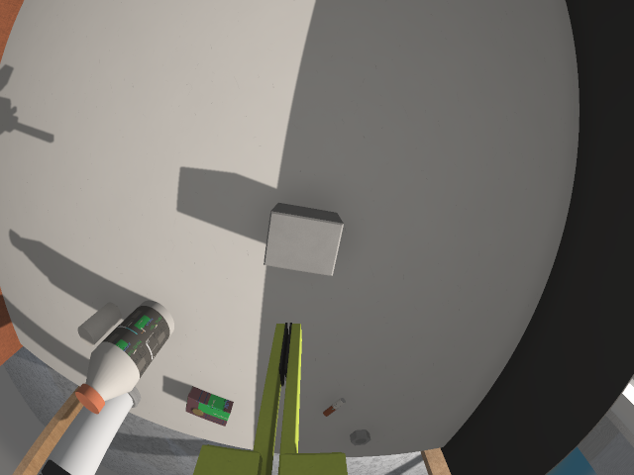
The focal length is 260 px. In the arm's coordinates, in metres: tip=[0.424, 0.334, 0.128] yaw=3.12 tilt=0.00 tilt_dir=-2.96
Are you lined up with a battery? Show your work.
Battery: at (334, 407)
Going straight down, the gripper lands at: (299, 246)
Gap right in the picture: about 0.040 m
Gap up in the picture: about -0.271 m
Picture right, in the arm's axes = (cos(yaw), sin(yaw)) = (cos(3.12), sin(3.12)) = (-1.000, 0.022)
Picture up, in the arm's axes = (-sin(yaw), cos(yaw)) = (-0.022, -1.000)
Move = gap right * picture right + gap up * picture up = 0.040 * (-1.000, 0.022) + (-0.271) * (-0.022, -1.000) = (-0.034, 0.272) m
Goal = tip + move = (0.424, 0.334) + (-0.034, 0.272) = (0.390, 0.606) m
Length of the move = sqrt((-0.034)^2 + 0.272^2) = 0.274 m
Lined up (within 0.02 m)? 0.274 >= 0.02, so no
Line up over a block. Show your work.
Block: at (303, 238)
Going straight down, the gripper lands at: (299, 246)
Gap right in the picture: about 0.004 m
Gap up in the picture: about 0.007 m
Picture right, in the arm's axes = (cos(yaw), sin(yaw)) = (cos(3.12), sin(3.12)) = (-1.000, 0.022)
Picture up, in the arm's axes = (-sin(yaw), cos(yaw)) = (-0.022, -1.000)
Move = gap right * picture right + gap up * picture up = 0.004 * (-1.000, 0.022) + 0.007 * (-0.022, -1.000) = (-0.004, -0.007) m
Goal = tip + move = (0.424, 0.334) + (-0.004, -0.007) = (0.420, 0.327) m
Length of the move = sqrt((-0.004)^2 + (-0.007)^2) = 0.008 m
Lined up before the move (within 0.02 m)? 0.008 < 0.02, so yes
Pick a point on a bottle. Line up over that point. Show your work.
Bottle: at (125, 354)
Going straight down, the gripper lands at: (299, 246)
Gap right in the picture: about -0.183 m
Gap up in the picture: about -0.100 m
Picture right, in the arm's axes = (cos(yaw), sin(yaw)) = (cos(3.12), sin(3.12)) = (-1.000, 0.022)
Picture up, in the arm's axes = (-sin(yaw), cos(yaw)) = (-0.022, -1.000)
Move = gap right * picture right + gap up * picture up = -0.183 * (-1.000, 0.022) + (-0.100) * (-0.022, -1.000) = (0.185, 0.096) m
Goal = tip + move = (0.424, 0.334) + (0.185, 0.096) = (0.609, 0.430) m
Length of the move = sqrt(0.185^2 + 0.096^2) = 0.208 m
Lined up before the move (within 0.02 m)? 0.208 >= 0.02, so no
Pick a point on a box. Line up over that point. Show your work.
Box: at (209, 406)
Going straight down, the gripper lands at: (299, 246)
Gap right in the picture: about -0.150 m
Gap up in the picture: about -0.262 m
Picture right, in the arm's axes = (cos(yaw), sin(yaw)) = (cos(3.12), sin(3.12)) = (-1.000, 0.022)
Picture up, in the arm's axes = (-sin(yaw), cos(yaw)) = (-0.022, -1.000)
Move = gap right * picture right + gap up * picture up = -0.150 * (-1.000, 0.022) + (-0.262) * (-0.022, -1.000) = (0.156, 0.259) m
Goal = tip + move = (0.424, 0.334) + (0.156, 0.259) = (0.580, 0.593) m
Length of the move = sqrt(0.156^2 + 0.259^2) = 0.302 m
Lined up before the move (within 0.02 m)? 0.302 >= 0.02, so no
